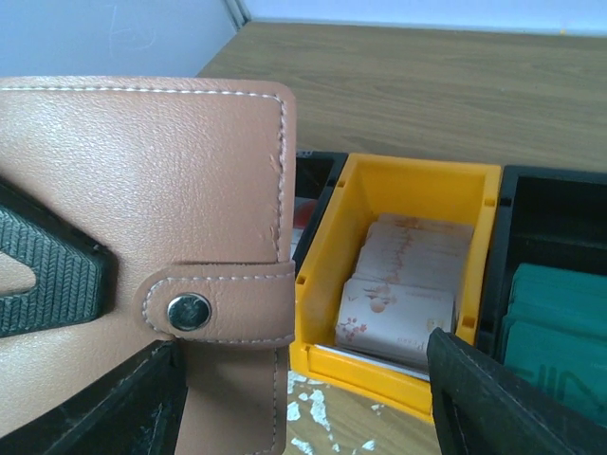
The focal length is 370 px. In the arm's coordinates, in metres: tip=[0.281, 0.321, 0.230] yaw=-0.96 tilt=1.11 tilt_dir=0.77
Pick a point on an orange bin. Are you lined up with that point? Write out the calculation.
Orange bin: at (327, 275)
Spot straight below the gripper: (306, 356)
Offset right in the picture ~ -0.034 m, ignoring height (the point only appears right of the landing spot because of the viewpoint)
Offset up in the picture ~ 0.112 m
Picture right, in the arm's axes = (cos(yaw), sin(yaw)) = (cos(-0.96), sin(-0.96)) = (0.574, -0.819)
Picture up, in the arm's axes = (-sin(yaw), cos(yaw)) = (0.819, 0.574)
Move = offset right * picture right + offset up * picture up = -0.034 * (0.574, -0.819) + 0.112 * (0.819, 0.574) = (0.072, 0.092) m
Target = tip + move = (0.281, 0.321) + (0.072, 0.092) = (0.353, 0.413) m
Length of the move = sqrt(0.072**2 + 0.092**2) = 0.117 m
Lined up (within 0.02 m)? 0.117 >= 0.02, so no
